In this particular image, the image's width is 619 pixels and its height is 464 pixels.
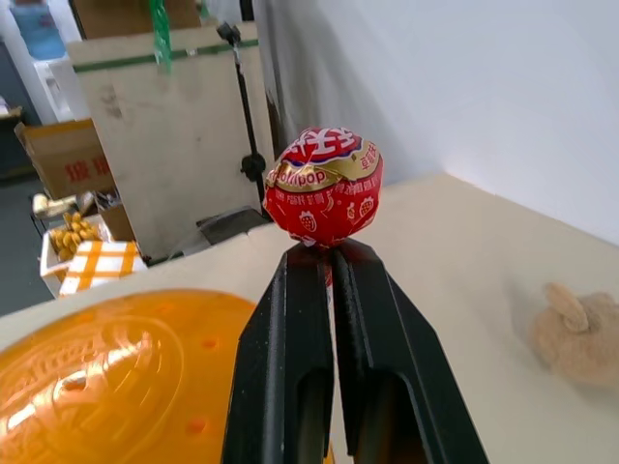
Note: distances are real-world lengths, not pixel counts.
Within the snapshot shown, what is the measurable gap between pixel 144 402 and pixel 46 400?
1.40 inches

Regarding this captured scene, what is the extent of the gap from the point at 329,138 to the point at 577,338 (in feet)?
1.107

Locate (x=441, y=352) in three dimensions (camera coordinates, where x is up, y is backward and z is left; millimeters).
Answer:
(-20, -64, -23)

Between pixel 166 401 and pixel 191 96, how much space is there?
2.941 feet

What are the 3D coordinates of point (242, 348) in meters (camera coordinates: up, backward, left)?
(-0.020, -0.066, 0.010)

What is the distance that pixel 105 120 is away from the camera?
85.6cm

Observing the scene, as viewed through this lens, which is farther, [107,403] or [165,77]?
[165,77]

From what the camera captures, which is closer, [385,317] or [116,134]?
[385,317]

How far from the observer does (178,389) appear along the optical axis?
0.408 ft

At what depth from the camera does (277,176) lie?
90 mm

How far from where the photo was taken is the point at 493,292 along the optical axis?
424mm

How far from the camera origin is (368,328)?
65 mm

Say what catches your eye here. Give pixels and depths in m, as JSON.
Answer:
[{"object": "pale board", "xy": [174, 126], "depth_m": 0.919}, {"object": "small beige plush toy", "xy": [580, 333], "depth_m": 0.315}]

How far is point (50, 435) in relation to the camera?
0.378 feet

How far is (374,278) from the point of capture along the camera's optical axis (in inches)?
2.99

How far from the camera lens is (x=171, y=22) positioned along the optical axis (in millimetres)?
838

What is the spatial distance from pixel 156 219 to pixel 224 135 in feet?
0.937
